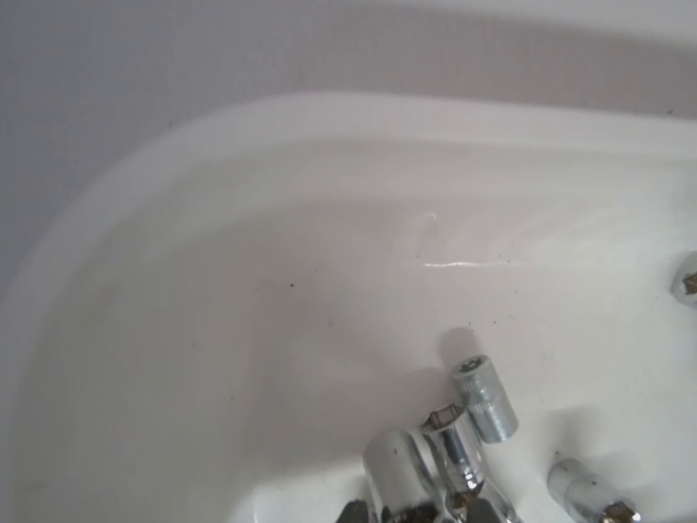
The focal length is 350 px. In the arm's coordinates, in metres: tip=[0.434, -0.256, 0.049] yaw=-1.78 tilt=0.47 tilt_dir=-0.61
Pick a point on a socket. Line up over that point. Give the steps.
Socket: at (401, 485)
Where the gripper would land: (383, 472)
Offset right in the picture ~ 0.005 m
Offset up in the picture ~ -0.002 m
Picture right, in the arm's axes = (cos(yaw), sin(yaw)) = (cos(-1.78), sin(-1.78)) = (-0.208, -0.978)
Picture up, in the arm's axes = (-sin(yaw), cos(yaw)) = (0.978, -0.208)
Move = offset right * picture right + offset up * picture up = 0.005 * (-0.208, -0.978) + (-0.002) * (0.978, -0.208) = (-0.003, -0.004) m
Goal = tip + move = (0.434, -0.256) + (-0.003, -0.004) = (0.431, -0.260) m
Length of the move = sqrt((-0.003)**2 + (-0.004)**2) = 0.005 m
Lined up before moving (within 0.02 m)? 0.005 < 0.02, so yes
